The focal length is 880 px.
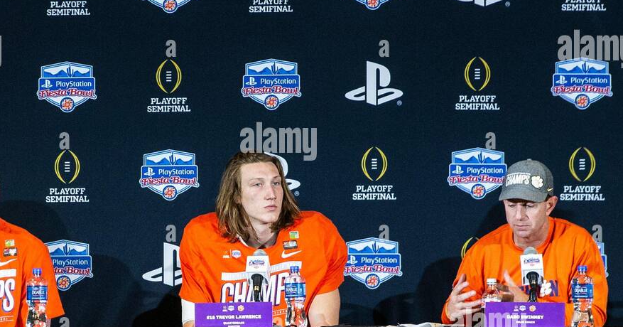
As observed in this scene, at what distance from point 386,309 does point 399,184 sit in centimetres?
65

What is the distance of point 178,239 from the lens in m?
4.59

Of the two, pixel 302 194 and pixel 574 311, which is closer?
pixel 574 311

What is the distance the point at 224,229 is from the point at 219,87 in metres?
0.95

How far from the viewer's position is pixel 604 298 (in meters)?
3.75

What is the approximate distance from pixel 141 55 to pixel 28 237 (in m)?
1.15

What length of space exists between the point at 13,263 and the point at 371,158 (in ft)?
6.04

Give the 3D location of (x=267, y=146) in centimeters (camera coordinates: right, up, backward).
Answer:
(-23, 9, -457)

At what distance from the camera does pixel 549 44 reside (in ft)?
15.0

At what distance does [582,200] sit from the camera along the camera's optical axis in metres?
4.54

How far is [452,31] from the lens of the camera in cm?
460

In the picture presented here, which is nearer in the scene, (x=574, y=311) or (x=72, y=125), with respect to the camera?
(x=574, y=311)

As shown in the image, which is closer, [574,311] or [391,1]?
[574,311]

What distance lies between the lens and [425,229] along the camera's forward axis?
4.57m

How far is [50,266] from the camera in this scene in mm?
4049

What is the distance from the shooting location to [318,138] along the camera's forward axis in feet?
15.0

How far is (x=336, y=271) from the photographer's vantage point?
4064 millimetres

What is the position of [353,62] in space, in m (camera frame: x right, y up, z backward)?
(0.22, 0.52, -4.57)

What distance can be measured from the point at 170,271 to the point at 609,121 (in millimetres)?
2388

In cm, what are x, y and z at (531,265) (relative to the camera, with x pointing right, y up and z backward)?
(84, -39, -338)

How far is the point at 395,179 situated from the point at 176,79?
49.3 inches
